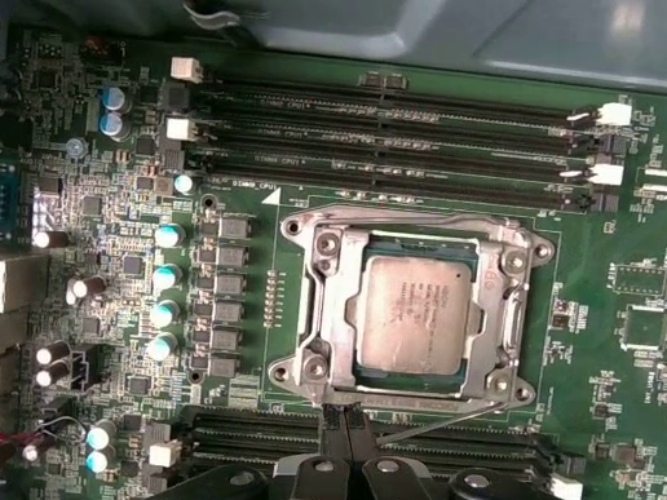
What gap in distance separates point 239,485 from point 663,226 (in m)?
0.186

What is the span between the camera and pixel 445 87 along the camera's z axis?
192 millimetres

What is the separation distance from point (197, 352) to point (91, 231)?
6.1 centimetres

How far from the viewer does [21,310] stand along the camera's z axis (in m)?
0.184

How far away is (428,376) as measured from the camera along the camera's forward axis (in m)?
0.197

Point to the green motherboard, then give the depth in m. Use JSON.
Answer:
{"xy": [631, 274], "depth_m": 0.201}

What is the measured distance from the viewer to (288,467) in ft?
0.373

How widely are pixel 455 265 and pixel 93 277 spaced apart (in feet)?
0.444

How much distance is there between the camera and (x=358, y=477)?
114 millimetres

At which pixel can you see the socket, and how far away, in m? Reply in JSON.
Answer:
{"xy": [508, 327], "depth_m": 0.194}

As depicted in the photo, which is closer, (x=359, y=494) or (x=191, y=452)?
(x=359, y=494)

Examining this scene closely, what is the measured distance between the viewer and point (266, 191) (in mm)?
192

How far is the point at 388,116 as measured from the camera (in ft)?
0.622

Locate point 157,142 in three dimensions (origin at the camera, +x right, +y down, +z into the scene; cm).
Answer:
(-6.6, -4.0, 18.9)

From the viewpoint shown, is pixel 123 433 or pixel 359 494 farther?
pixel 123 433

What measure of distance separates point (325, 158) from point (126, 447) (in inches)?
5.37

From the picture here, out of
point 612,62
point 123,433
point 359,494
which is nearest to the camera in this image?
point 359,494

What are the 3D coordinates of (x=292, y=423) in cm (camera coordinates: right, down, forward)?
(-1.6, 6.7, 19.6)

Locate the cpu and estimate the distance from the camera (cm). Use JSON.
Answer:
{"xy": [415, 314], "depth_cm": 19.0}

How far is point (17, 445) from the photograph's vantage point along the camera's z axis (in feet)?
0.629
